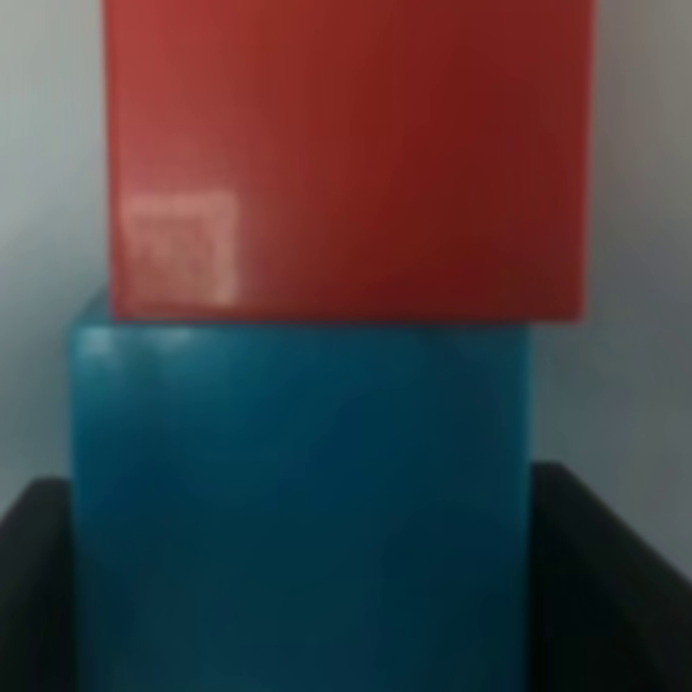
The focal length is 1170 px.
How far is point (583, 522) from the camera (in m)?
0.11
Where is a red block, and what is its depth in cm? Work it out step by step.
Pixel: (350, 14)
Edge pixels: (108, 73), (589, 73)
Apparent span = 589 - 108 = 481 px
Actual span ≈ 4.1 cm
Distance from the camera = focal length · actual span / apparent span = 1170 · 4.1 / 481 = 10.0 cm
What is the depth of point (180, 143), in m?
0.10
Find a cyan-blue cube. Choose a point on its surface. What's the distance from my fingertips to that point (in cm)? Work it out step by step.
Where the fingertips would meet: pixel (282, 540), depth ≈ 12.0 cm
Cyan-blue cube: pixel (303, 493), depth ≈ 10.8 cm
Ahead = object depth - fingertip depth = 10.8 - 12.0 = -1.2 cm
Right of the fingertips ≈ 0.2 cm
Down from the fingertips ≈ -0.7 cm
Total distance = √(ahead² + right² + down²) = √((-1.2)² + 0.2² + (-0.7)²) = 1.4 cm
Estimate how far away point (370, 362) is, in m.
0.11
